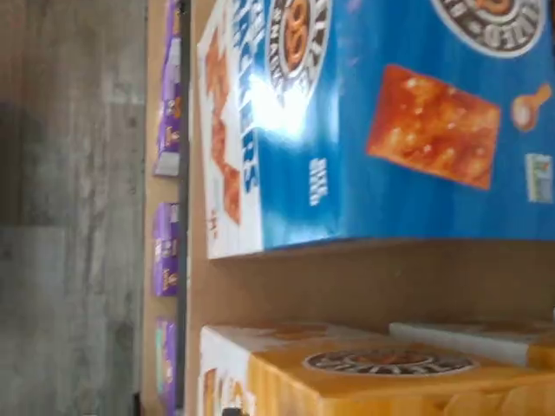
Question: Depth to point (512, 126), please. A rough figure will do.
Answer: Approximately 6 in.

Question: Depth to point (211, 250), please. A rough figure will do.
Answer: Approximately 13 in.

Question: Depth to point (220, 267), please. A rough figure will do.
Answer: Approximately 13 in.

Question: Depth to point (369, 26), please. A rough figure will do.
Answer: Approximately 5 in.

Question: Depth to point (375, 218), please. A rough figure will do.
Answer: Approximately 5 in.

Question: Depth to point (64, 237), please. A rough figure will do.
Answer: Approximately 39 in.

